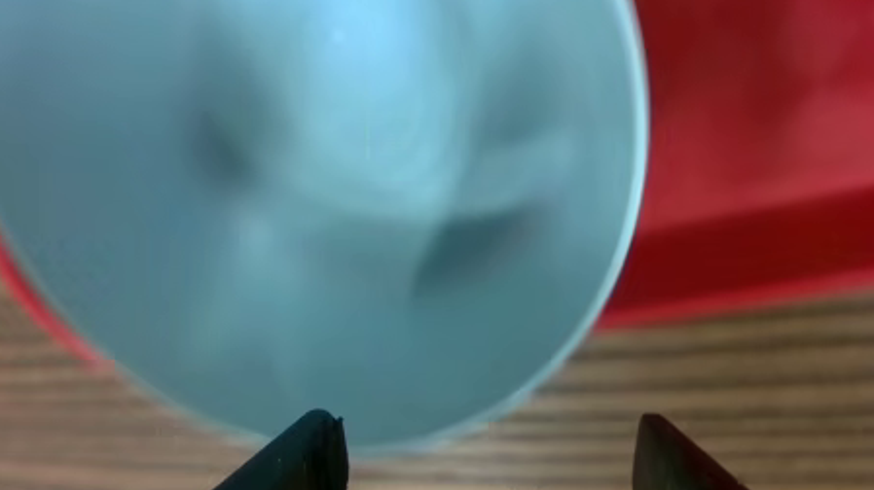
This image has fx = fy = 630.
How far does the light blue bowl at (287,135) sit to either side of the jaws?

47 millimeters to the left

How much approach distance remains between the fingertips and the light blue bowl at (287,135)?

roughly 72 millimeters

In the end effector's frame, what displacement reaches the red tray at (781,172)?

61 millimeters to the right, then 25 millimeters up, then 49 millimeters forward

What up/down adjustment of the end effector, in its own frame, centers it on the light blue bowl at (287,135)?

25 millimeters up

